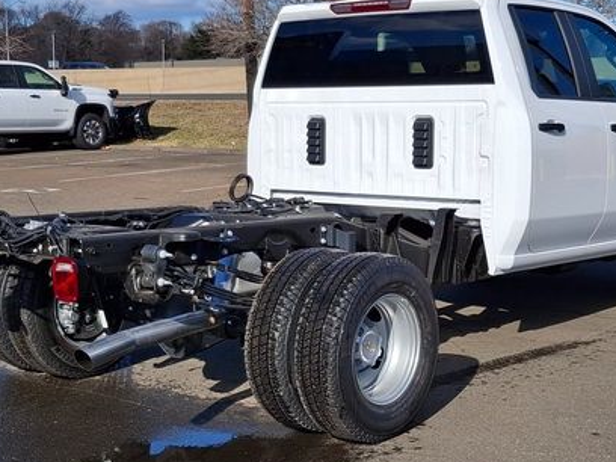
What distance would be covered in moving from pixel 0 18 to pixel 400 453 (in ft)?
158

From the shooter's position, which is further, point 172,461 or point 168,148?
point 168,148

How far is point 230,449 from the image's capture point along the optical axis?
4926 mm

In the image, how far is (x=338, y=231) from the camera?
5787 millimetres

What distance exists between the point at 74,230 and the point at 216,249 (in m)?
0.66

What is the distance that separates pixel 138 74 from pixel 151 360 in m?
58.6

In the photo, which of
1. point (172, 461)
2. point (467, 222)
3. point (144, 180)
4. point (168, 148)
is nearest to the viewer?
point (172, 461)

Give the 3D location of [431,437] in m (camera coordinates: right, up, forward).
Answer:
(0.59, -0.99, 5.06)

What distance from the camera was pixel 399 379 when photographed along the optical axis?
16.8 feet

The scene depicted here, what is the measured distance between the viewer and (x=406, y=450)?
16.0 feet

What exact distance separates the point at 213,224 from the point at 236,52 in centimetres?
2141

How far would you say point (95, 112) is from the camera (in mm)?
24782

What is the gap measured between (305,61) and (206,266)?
6.88ft

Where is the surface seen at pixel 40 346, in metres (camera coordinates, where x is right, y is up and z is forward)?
(-1.45, -0.62, 5.74)

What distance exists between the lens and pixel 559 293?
8359 mm

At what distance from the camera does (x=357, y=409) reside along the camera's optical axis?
4.73 metres

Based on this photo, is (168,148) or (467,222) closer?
(467,222)

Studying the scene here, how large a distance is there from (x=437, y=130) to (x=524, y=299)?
260 cm

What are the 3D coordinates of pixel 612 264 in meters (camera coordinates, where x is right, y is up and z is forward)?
(2.80, -0.31, 9.63)

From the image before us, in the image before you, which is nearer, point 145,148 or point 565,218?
point 565,218

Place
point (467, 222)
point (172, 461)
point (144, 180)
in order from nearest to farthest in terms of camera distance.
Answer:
point (172, 461) → point (467, 222) → point (144, 180)

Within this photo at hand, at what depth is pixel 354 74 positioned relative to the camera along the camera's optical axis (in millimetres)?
6436

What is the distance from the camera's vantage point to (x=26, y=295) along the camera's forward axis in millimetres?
5625
